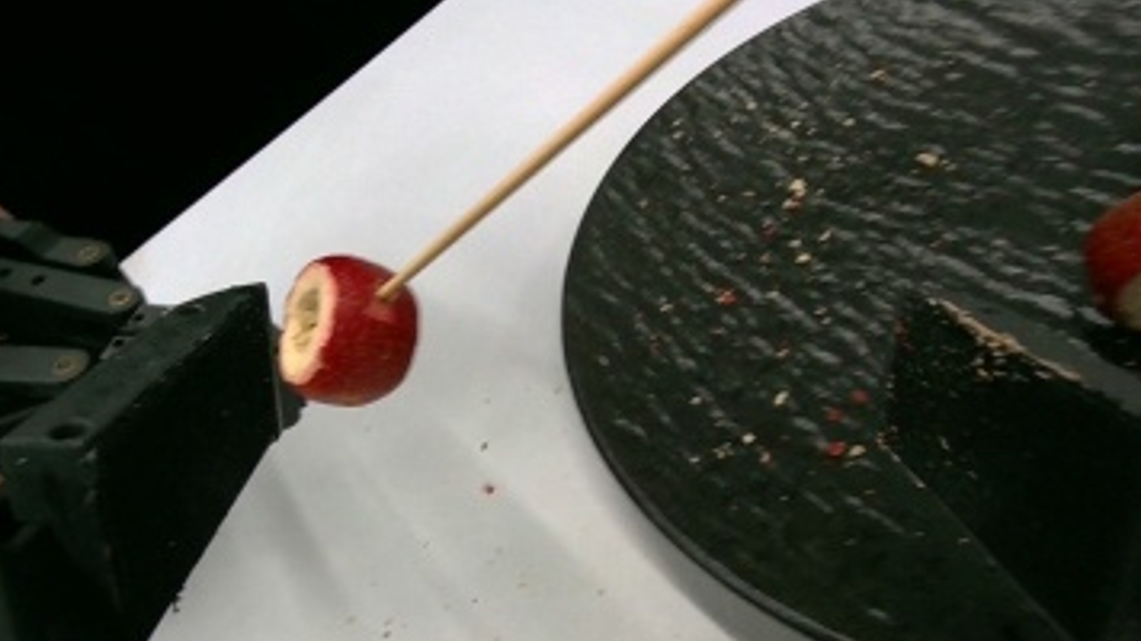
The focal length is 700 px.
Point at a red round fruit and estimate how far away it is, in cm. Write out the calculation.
Location: (347, 344)
Edges: (338, 405), (360, 259)
Apparent size = √((360 - 338)² + (405 - 259)²) = 148 px
Real size ≈ 3.2 cm
Depth = focal length · real size / apparent size = 700 · 3.2 / 148 = 15.1 cm
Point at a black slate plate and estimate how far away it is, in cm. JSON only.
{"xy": [895, 158], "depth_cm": 18.6}
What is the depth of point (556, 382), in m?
0.21
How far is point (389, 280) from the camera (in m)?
0.15
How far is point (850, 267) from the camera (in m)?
0.17
